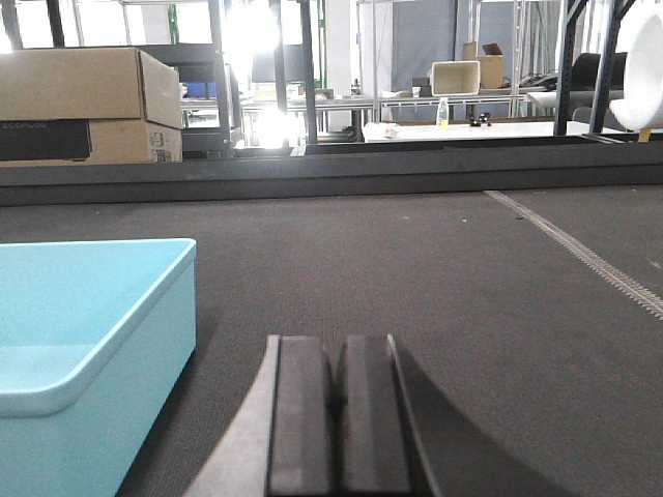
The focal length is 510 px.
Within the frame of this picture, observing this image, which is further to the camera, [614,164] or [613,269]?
[614,164]

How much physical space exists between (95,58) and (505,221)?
800 millimetres

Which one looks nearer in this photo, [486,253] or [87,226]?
[486,253]

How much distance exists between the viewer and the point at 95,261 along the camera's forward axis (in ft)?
1.520

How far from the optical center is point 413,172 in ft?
3.340

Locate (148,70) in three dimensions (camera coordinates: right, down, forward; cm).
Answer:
(-35.9, -32.0, 102.3)

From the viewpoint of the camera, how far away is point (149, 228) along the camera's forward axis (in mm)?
853

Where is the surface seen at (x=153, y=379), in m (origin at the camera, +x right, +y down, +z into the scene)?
(-0.122, 0.102, 0.357)

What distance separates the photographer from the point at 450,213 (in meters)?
0.876

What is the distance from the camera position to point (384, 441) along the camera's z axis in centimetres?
7.8

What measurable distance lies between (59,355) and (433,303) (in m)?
0.362

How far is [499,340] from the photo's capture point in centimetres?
46.8

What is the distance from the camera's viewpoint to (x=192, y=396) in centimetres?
40.0

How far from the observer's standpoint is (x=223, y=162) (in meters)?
1.001

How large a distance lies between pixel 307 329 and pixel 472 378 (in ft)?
0.533

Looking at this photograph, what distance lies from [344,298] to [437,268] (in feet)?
0.471

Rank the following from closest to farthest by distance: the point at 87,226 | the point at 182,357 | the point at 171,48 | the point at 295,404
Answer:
1. the point at 295,404
2. the point at 182,357
3. the point at 87,226
4. the point at 171,48

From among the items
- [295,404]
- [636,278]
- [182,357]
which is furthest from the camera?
[636,278]

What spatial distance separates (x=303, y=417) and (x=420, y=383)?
0.074 ft

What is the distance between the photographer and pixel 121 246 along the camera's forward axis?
1.510 feet

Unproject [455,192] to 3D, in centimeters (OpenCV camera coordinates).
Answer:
(25.1, -8.0, 103.3)

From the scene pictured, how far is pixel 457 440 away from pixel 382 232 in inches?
28.04

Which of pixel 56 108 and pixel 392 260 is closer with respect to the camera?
pixel 392 260
